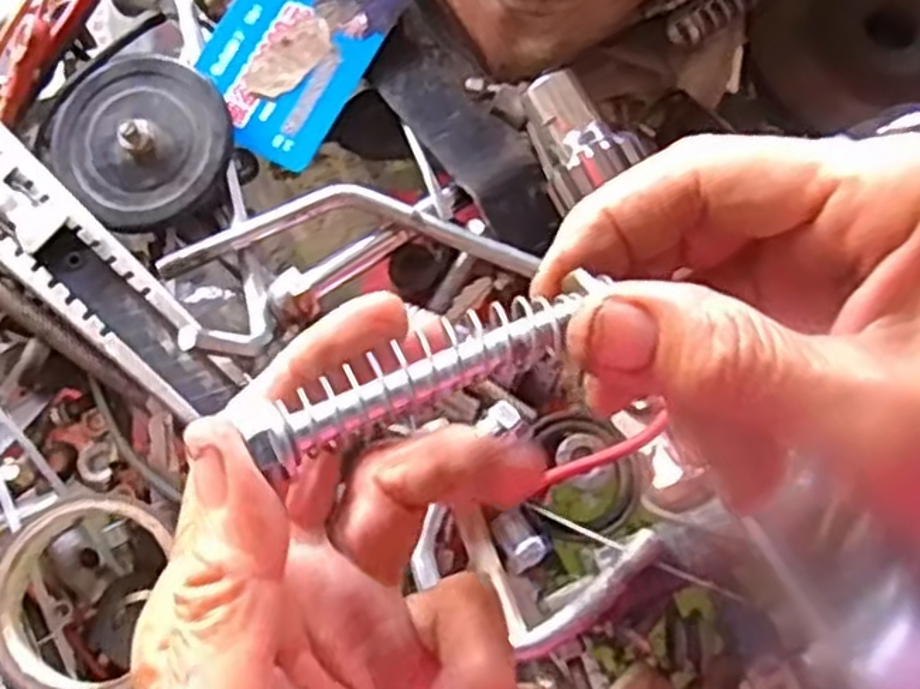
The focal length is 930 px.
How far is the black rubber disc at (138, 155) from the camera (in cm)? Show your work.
Opposite edges: (43, 151), (234, 150)
Real size ≈ 6.1 cm
Size in pixels = √((234 − 43)² + (151 − 150)²) = 191 px
Distance from the camera = focal length × real size ÷ size in pixels = 930 × 6.1 ÷ 191 = 29.7 cm
